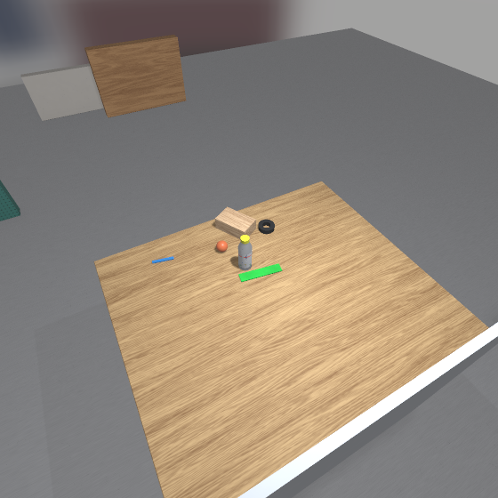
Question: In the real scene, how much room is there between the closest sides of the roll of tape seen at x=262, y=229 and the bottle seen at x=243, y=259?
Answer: roughly 15.2 cm

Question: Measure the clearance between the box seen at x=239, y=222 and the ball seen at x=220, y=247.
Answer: roughly 6.0 cm

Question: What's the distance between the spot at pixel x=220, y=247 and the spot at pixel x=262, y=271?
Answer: roughly 17.6 cm

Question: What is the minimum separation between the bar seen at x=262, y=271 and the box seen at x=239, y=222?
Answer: roughly 14.4 cm

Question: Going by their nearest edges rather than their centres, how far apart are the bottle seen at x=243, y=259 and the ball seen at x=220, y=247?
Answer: roughly 6.8 cm

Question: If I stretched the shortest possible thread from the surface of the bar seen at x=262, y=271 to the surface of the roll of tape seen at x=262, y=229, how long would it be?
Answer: roughly 15.5 cm

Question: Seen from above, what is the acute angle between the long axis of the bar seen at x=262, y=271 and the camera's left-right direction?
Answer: roughly 19 deg

